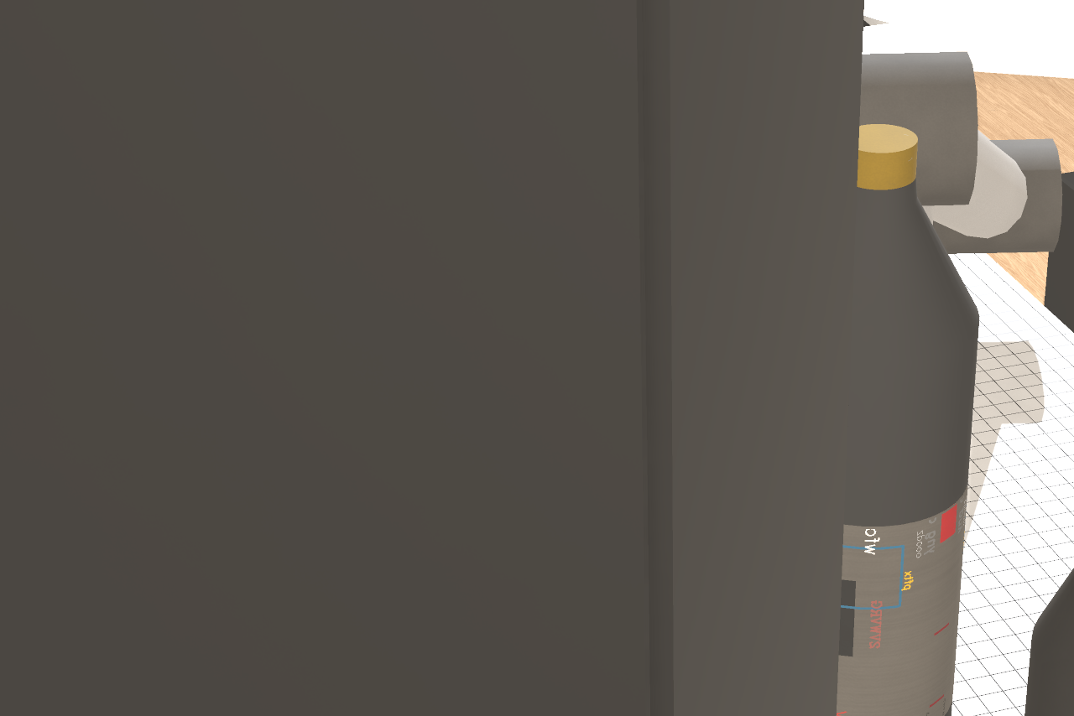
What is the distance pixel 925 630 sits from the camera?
932 mm

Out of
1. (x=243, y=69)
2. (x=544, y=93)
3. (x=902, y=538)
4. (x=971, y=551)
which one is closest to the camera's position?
(x=544, y=93)

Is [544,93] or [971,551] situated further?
[971,551]

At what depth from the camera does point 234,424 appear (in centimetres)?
68.6

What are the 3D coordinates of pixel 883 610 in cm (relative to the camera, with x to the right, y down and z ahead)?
(14.8, 10.8, 91.9)

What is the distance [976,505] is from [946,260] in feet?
1.144

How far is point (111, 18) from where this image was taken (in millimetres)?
634

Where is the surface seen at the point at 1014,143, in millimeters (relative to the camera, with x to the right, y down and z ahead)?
(294, -132, 1329)

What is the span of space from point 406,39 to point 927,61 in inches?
17.44

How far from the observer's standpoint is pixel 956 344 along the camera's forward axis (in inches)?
34.31

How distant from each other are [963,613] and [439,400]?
0.538m

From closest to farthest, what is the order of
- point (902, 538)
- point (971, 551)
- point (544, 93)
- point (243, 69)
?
point (544, 93)
point (243, 69)
point (902, 538)
point (971, 551)

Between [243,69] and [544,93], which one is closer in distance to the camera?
[544,93]

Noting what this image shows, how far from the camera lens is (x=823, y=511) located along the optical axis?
77.7 cm

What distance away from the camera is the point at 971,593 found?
3.681 ft

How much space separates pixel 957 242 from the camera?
52.18 inches

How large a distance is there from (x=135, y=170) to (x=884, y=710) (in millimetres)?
450

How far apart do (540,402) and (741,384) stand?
0.072 meters

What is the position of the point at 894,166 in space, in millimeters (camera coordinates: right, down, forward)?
(141, -76, 853)

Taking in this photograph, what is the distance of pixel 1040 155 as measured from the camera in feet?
4.323

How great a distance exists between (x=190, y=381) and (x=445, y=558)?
0.099 metres

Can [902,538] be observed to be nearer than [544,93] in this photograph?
No

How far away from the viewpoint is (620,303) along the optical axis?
0.599 metres
